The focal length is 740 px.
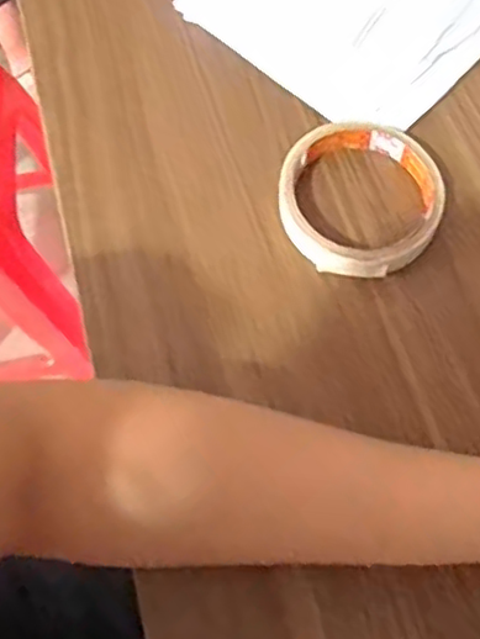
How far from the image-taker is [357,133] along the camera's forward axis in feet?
1.331

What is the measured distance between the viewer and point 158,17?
1.514 ft

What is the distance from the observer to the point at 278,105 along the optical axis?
0.436 m

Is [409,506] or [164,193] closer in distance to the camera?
[409,506]

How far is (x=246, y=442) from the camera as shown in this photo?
0.314 meters

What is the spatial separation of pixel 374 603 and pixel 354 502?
6.4 centimetres

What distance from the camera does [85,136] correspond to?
433 mm

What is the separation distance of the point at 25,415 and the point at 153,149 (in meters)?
0.188

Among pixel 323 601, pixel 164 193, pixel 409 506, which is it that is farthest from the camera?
pixel 164 193

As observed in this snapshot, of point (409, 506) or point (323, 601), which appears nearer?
point (409, 506)

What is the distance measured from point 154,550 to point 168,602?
0.141ft

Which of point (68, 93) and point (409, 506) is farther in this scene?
point (68, 93)

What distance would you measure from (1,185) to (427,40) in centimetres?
52.9

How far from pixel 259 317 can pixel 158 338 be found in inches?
2.01

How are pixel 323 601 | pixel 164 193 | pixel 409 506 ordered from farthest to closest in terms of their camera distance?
pixel 164 193
pixel 323 601
pixel 409 506

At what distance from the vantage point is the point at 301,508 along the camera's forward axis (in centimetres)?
31.3

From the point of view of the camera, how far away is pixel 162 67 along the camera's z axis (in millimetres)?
450

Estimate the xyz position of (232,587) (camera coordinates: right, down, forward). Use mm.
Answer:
(-1, 113, 352)

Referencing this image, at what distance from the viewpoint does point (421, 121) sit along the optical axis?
0.418m

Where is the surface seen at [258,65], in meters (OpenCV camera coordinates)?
(0.011, -0.160, 0.447)

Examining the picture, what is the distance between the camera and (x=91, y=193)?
42.0cm

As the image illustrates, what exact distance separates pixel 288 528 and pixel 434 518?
5.9cm

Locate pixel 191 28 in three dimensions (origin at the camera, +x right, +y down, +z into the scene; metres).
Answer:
(-0.032, -0.188, 0.460)
